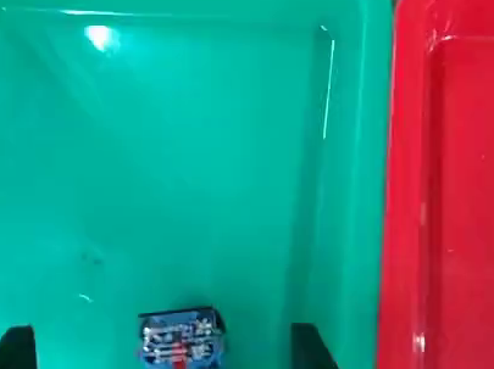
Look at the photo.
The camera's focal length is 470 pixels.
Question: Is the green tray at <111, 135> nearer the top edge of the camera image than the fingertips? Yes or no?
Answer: yes

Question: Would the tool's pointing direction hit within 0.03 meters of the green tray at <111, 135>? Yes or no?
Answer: no

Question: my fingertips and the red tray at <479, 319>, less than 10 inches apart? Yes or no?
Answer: yes

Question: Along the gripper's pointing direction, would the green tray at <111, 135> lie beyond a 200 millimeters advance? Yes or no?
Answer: no

